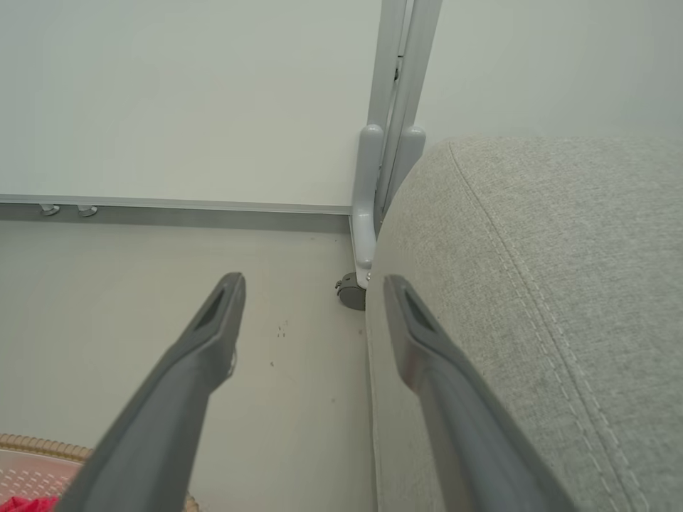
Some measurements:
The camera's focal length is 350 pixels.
Q: Give me the difference in range between the caster at column 351, row 292 and the seat at column 592, row 284, the first being farther. Round it.
A: 39 cm
Q: Which is nearer to the camera, would you say: the point at column 178, row 248 or the point at column 132, row 62?
A: the point at column 132, row 62
Q: Please compute the straight-line distance between the caster at column 351, row 292 and the seat at column 592, row 284. Round it.
A: 41 cm
Q: For this image, determine the depth of the point at column 452, row 466. Round it.
A: 7 cm
Q: Could you estimate how far the point at column 8, row 157 is from the camera? Round it.
A: 56 cm
Q: distance camera the point at column 573, row 59
Round it.
A: 53 cm
Q: Give the depth of the point at column 327, row 220 relative to the camera. Round it.
A: 76 cm
Q: Estimate how far the point at column 8, row 157 lies from the point at column 573, row 59 in the physical scene. Round it.
A: 96 cm
